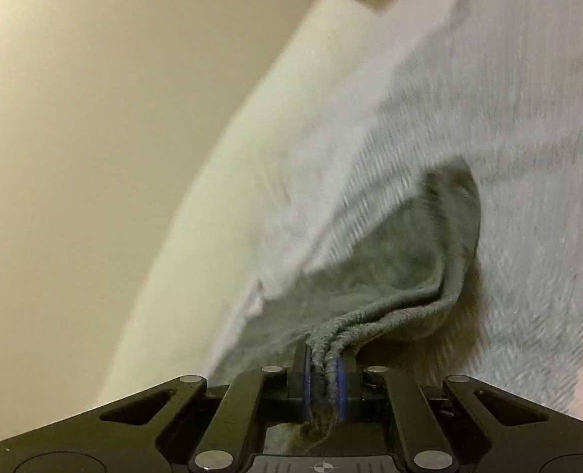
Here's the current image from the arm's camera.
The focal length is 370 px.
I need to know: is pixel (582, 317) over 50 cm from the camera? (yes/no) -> no
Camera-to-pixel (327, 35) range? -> 83.0 cm
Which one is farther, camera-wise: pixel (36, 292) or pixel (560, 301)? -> pixel (36, 292)
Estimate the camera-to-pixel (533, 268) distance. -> 27.9 cm
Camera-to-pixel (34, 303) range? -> 69.5 cm
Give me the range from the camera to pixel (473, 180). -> 34.3 cm
